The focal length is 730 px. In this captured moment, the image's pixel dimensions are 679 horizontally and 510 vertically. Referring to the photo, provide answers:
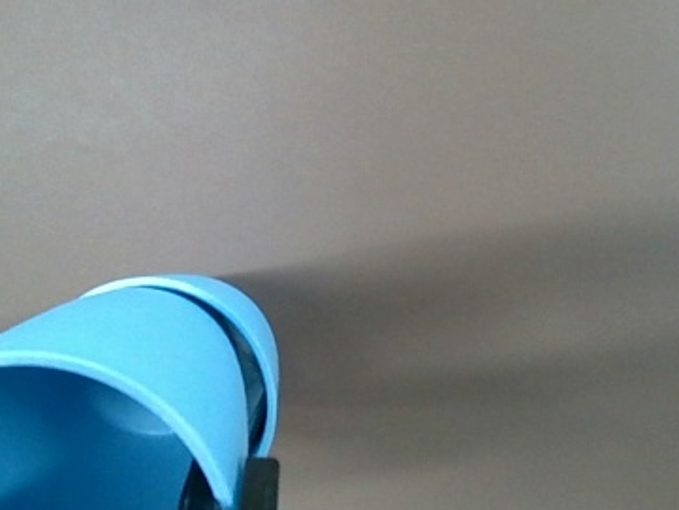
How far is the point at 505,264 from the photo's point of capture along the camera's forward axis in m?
0.329

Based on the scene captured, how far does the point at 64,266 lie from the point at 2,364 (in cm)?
19.7

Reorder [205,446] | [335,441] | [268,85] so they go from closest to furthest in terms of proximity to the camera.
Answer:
[205,446], [268,85], [335,441]

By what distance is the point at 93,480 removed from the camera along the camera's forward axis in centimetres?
22.2

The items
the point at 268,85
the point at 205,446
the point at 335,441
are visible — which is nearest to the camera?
the point at 205,446

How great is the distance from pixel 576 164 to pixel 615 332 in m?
0.077

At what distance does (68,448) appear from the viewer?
22.4 cm

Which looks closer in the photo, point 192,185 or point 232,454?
point 232,454

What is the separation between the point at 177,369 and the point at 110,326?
0.019 metres

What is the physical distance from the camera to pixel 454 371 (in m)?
0.335

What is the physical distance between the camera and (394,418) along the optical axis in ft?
1.104

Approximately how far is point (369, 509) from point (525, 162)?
0.568 feet

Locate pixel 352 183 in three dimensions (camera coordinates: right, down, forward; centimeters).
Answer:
(0.5, -3.2, 32.1)

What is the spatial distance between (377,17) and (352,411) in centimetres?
17.5

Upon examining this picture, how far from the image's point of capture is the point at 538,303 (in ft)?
1.089

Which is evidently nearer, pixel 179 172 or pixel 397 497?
pixel 179 172

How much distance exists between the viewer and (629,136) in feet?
1.061

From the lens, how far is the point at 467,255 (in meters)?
0.328

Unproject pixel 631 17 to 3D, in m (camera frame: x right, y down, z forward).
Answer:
(0.124, -0.101, 0.316)

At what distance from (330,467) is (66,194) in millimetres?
173

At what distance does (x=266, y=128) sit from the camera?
0.316 metres

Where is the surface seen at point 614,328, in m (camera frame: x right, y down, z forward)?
(0.122, 0.033, 0.335)
